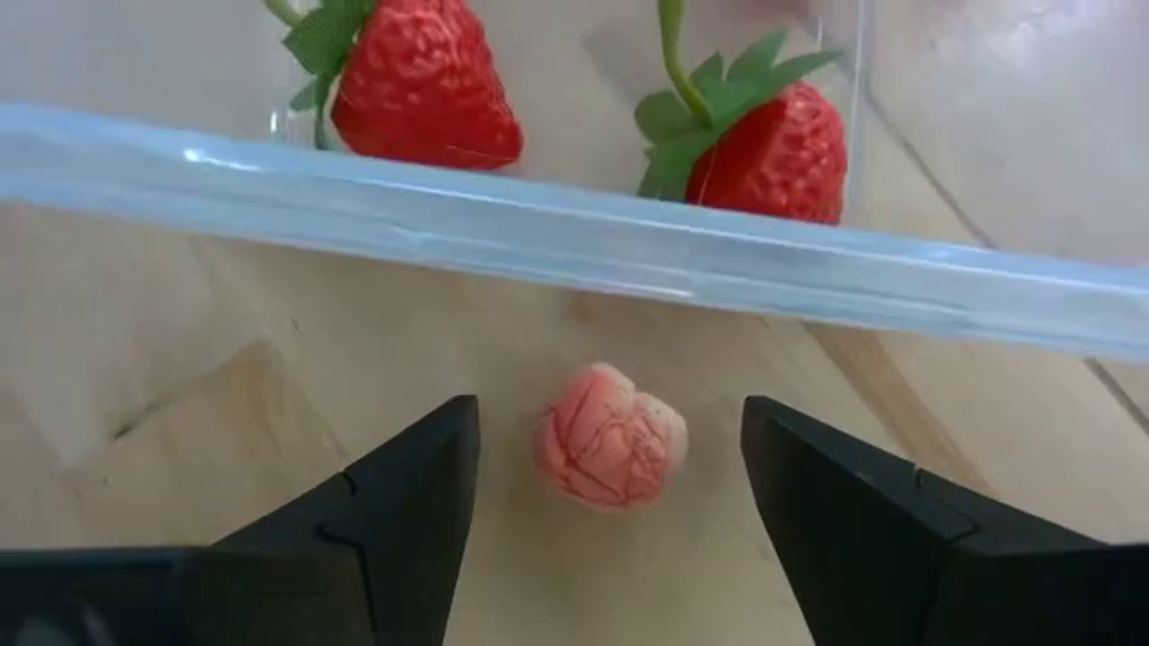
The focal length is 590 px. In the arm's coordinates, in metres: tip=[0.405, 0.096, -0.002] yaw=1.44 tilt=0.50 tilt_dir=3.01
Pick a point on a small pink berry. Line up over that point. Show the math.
Small pink berry: pixel (611, 456)
Where the gripper would land: (630, 422)
Gap right in the image ≈ -0.004 m
Gap up in the image ≈ -0.005 m
Image right, in the arm's axes = (cos(yaw), sin(yaw)) = (cos(1.44), sin(1.44)) = (0.130, 0.991)
Image up, in the arm's axes = (-sin(yaw), cos(yaw)) = (-0.991, 0.130)
Move = gap right × image right + gap up × image up = -0.004 × (0.130, 0.991) + (-0.005) × (-0.991, 0.130) = (0.004, -0.005) m
Goal = tip + move = (0.405, 0.096) + (0.004, -0.005) = (0.409, 0.091) m
Distance to move = √(0.004² + (-0.005)²) = 0.006 m
Lined up before moving (within 0.02 m)? 0.006 < 0.02, so yes
